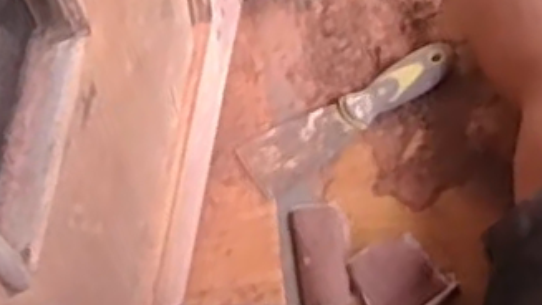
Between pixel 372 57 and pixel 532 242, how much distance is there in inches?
8.65

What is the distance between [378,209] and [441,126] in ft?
0.289

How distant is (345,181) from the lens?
0.741 metres

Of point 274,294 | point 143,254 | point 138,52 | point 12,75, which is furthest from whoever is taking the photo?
point 274,294

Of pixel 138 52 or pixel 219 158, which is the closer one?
pixel 138 52

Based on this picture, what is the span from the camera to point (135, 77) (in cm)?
45.2

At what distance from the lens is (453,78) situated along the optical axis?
2.523ft

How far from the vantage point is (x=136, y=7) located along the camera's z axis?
43.4 cm

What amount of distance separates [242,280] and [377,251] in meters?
0.104

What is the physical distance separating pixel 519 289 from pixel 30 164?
16.59 inches

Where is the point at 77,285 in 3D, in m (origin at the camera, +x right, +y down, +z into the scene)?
(-0.081, 0.056, 0.397)

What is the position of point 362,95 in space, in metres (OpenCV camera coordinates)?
(0.073, -0.046, 0.755)

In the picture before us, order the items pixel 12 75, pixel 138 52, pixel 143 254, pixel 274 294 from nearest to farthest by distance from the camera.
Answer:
pixel 12 75
pixel 138 52
pixel 143 254
pixel 274 294

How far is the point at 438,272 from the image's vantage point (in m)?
0.721

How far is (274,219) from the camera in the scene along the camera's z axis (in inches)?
28.46

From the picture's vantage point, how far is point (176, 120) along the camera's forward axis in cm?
58.5

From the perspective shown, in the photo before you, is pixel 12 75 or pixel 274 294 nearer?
pixel 12 75

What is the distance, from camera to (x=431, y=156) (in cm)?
75.6

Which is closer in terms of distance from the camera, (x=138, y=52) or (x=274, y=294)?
(x=138, y=52)

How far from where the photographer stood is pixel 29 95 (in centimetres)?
33.0

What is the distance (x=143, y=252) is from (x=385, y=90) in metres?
0.288

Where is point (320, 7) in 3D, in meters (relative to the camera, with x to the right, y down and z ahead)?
(0.042, -0.121, 0.796)

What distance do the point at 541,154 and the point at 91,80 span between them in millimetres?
387
